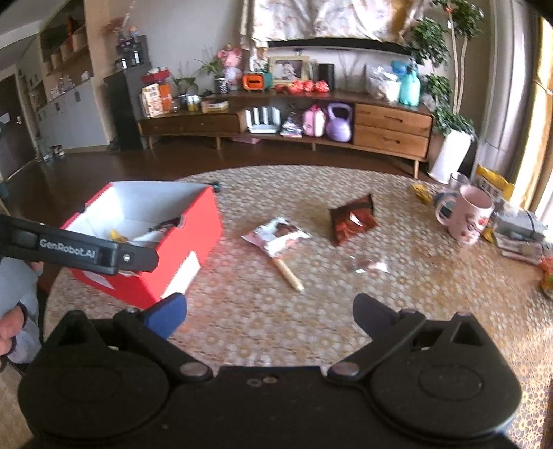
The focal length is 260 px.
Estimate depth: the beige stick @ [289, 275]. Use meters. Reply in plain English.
The distance between the camera and the beige stick @ [289, 275] comes out to 0.398 m.
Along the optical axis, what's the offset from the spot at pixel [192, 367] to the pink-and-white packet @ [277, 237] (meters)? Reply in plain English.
From the camera, the pink-and-white packet @ [277, 237] is more distant than the spot at pixel [192, 367] by 0.379 m.
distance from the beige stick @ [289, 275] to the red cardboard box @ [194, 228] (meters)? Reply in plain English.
Between the beige stick @ [289, 275] and the red cardboard box @ [194, 228], the distance is 0.166 m.
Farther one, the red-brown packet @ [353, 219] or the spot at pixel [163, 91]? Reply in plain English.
Of the red-brown packet @ [353, 219] and the spot at pixel [163, 91], the one sitting further away is the spot at pixel [163, 91].
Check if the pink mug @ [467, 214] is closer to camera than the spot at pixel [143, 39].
Yes.
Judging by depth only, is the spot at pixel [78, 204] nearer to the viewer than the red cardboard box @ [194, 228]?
No.
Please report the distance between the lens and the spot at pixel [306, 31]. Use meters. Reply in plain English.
Relative to the camera, the spot at pixel [306, 31] sits at a depth of 1.375 m.
